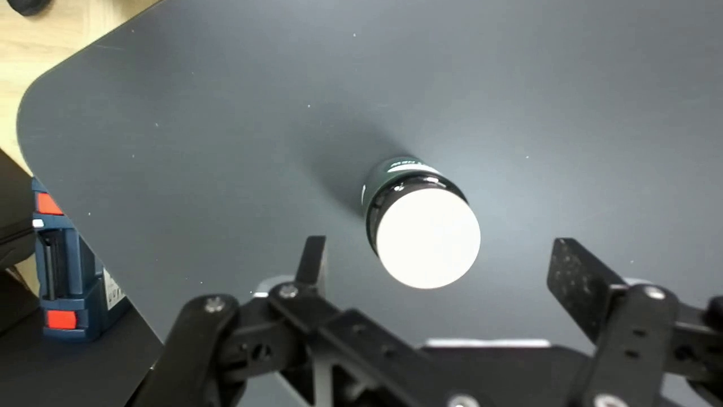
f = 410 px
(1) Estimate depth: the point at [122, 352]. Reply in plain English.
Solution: Roughly 83.9 centimeters from the viewpoint.
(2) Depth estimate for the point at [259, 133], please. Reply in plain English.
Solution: Depth: 31.5 centimeters.
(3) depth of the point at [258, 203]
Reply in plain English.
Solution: Roughly 32.7 centimeters.
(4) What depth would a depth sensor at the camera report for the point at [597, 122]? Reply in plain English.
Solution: I'd estimate 32.2 centimeters.
